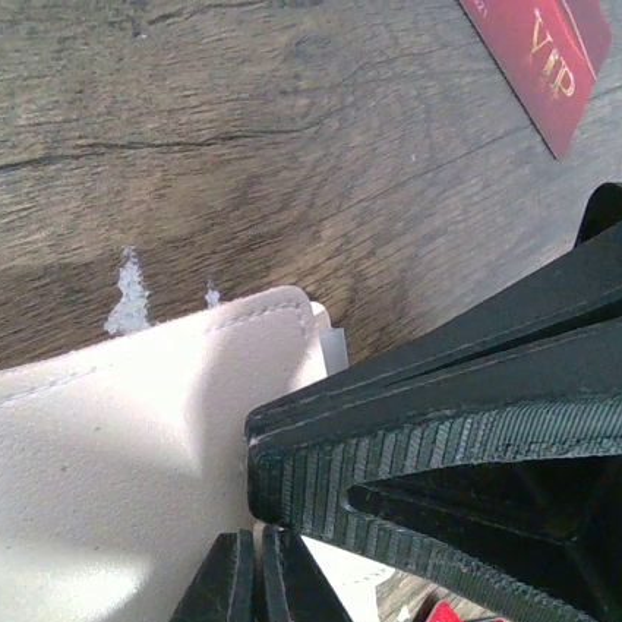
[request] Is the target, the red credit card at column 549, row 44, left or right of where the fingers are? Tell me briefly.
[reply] The red credit card at column 549, row 44 lies to the gripper's right.
